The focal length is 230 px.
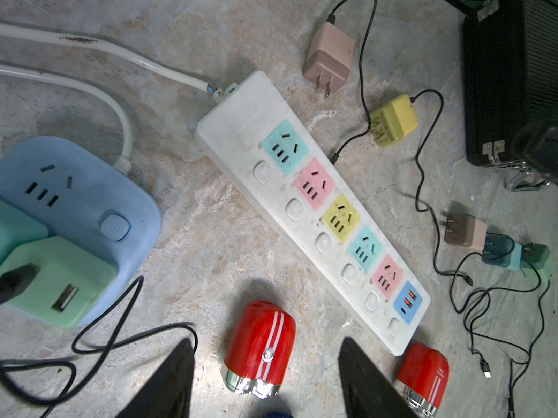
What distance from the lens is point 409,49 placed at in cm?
31.9

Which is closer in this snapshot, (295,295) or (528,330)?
(295,295)

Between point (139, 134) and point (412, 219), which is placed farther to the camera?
point (412, 219)

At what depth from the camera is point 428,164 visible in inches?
12.94

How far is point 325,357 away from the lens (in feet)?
0.842

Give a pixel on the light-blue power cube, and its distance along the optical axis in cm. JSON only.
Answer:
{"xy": [81, 202], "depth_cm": 14.8}

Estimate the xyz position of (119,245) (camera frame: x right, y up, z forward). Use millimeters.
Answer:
(-109, -23, 154)

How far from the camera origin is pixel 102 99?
6.78 inches

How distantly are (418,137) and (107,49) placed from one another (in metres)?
0.350

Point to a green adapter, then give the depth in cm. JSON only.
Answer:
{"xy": [55, 286], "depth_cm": 10.6}

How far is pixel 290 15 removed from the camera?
250 millimetres

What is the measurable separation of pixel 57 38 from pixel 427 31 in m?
0.415

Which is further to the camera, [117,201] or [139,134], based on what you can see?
[139,134]

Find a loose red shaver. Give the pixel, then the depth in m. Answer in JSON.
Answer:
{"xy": [261, 347], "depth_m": 0.194}

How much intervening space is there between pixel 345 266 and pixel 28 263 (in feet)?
0.739

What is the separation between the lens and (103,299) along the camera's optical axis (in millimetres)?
148

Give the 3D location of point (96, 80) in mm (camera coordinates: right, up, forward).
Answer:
(-142, 94, 176)

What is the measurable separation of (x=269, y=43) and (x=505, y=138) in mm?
318

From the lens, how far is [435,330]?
0.327 meters

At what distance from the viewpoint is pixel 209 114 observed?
0.183m
